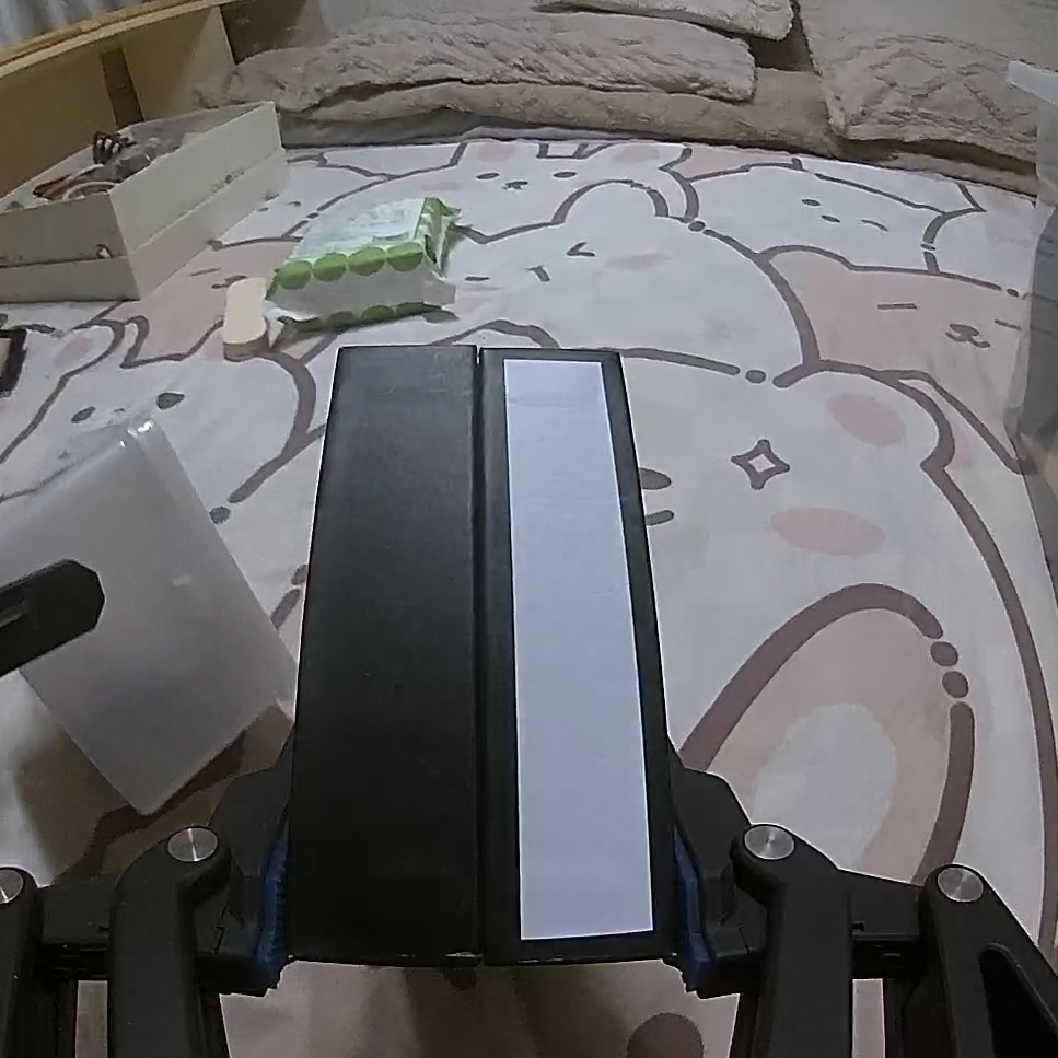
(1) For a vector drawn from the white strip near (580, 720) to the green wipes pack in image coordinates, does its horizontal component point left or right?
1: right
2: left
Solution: 2
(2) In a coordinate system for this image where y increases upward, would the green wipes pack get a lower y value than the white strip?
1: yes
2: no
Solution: 2
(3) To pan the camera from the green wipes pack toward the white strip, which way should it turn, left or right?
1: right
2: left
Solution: 1
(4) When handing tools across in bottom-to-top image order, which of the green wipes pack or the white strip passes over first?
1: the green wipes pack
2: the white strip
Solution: 2
